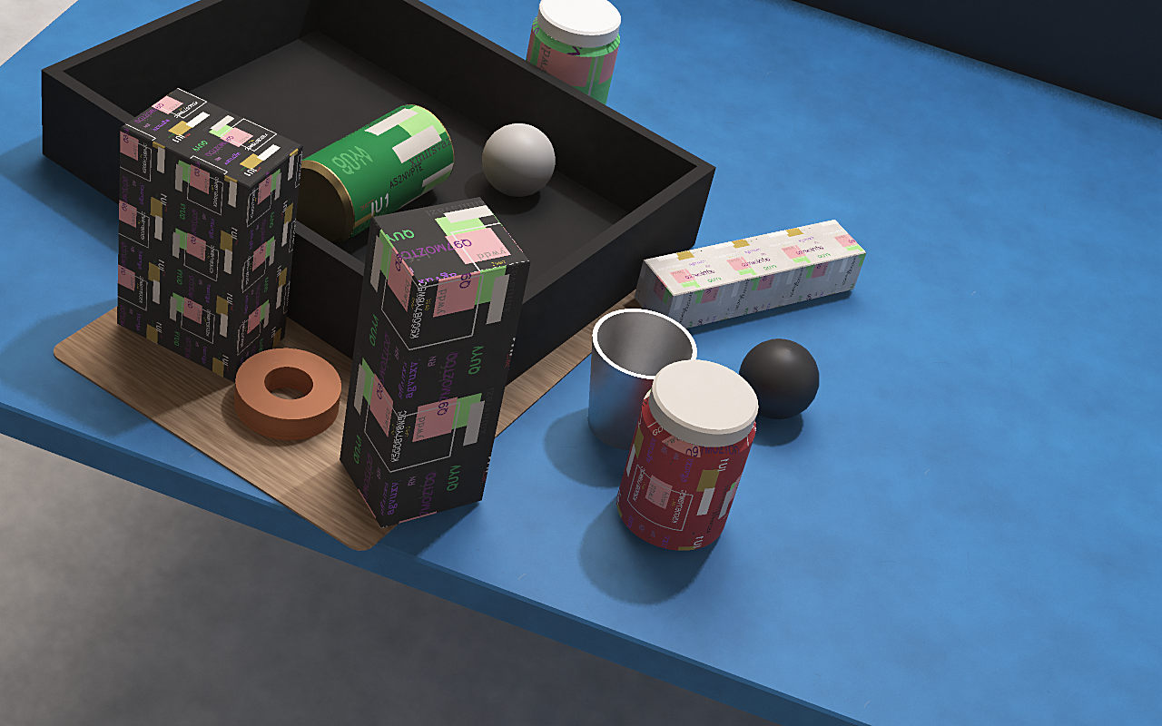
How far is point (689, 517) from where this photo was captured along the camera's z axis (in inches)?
45.57

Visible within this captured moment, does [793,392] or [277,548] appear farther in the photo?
[277,548]

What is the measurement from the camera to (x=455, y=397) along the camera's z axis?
1.10 m

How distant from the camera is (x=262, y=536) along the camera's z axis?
1.98 m

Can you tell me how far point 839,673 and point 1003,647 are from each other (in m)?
0.12

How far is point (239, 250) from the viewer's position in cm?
115.4

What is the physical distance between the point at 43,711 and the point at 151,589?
7.21 inches

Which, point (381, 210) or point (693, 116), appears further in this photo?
point (693, 116)

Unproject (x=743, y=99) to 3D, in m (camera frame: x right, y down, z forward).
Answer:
(0.142, -0.232, 1.612)

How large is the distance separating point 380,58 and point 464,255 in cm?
53.1

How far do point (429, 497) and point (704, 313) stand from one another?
0.976 feet

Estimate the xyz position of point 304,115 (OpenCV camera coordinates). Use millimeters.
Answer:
(-221, -198, 1466)

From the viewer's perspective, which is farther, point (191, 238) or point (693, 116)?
point (693, 116)

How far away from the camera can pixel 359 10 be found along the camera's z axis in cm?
152.1

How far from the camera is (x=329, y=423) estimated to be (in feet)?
3.96

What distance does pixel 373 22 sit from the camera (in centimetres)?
151.8

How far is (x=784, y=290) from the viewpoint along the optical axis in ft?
4.54
